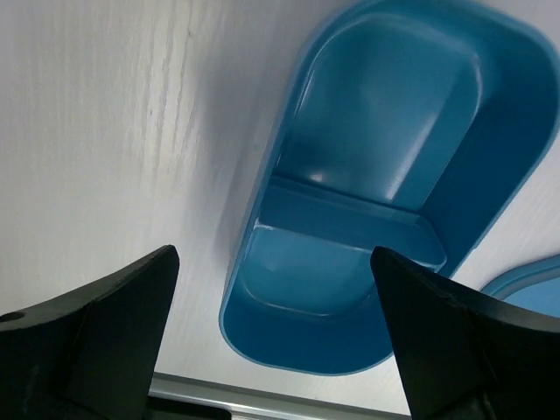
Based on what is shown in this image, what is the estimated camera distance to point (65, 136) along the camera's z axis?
0.163 metres

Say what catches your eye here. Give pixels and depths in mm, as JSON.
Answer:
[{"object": "blue lunch box", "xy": [376, 175], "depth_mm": 178}]

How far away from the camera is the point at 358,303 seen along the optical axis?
221 mm

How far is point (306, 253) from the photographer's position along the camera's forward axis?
0.202 metres

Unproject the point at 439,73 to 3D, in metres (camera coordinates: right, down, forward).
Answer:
(0.072, -0.063, 0.153)

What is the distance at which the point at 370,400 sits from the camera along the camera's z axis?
0.290 meters

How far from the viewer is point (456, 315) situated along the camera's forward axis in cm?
8.4

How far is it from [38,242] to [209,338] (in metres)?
0.124

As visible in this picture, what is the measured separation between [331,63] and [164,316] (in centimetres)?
12.8

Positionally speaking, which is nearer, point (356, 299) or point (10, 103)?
point (10, 103)

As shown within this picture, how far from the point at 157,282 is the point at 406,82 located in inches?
5.40

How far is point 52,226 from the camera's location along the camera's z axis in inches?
7.45

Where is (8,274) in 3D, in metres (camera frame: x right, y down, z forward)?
(-0.167, 0.037, 0.206)

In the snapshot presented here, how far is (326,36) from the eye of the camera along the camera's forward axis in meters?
0.141

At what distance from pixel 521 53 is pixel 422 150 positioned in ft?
0.179

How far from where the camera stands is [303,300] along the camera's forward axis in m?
0.222

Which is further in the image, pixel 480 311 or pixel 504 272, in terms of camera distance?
pixel 504 272

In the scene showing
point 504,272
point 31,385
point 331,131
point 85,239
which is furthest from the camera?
point 504,272
